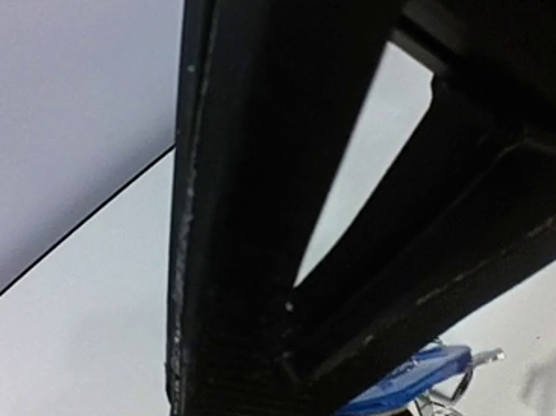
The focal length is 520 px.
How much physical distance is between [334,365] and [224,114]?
39 millimetres

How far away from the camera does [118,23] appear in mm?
595

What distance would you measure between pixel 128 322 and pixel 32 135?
0.263 m

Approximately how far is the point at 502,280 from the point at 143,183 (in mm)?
615

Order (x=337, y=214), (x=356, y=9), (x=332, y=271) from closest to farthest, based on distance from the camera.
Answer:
(x=356, y=9), (x=332, y=271), (x=337, y=214)

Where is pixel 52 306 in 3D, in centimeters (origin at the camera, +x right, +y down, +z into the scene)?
(-25.0, 11.4, 53.8)

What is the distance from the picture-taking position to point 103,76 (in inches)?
23.97

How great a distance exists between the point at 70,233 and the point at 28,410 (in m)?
0.260

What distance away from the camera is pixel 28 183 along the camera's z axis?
59.3 centimetres

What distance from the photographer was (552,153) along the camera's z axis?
6.0cm

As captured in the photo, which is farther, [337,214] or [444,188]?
[337,214]

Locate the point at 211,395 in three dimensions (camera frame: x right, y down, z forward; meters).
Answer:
(-0.009, 0.024, 0.064)

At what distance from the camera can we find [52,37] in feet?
1.791

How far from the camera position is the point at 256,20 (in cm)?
3.7

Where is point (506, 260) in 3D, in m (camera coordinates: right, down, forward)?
(0.029, 0.007, 0.063)

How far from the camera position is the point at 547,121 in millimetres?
58

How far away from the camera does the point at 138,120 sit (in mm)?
665

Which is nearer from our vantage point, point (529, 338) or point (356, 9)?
point (356, 9)

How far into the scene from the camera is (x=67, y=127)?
60.2cm

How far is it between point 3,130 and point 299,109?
60.8 centimetres

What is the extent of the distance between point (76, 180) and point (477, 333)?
507 millimetres

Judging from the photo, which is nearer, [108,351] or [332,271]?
[332,271]

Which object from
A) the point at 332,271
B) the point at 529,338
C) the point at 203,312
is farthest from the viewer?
the point at 529,338
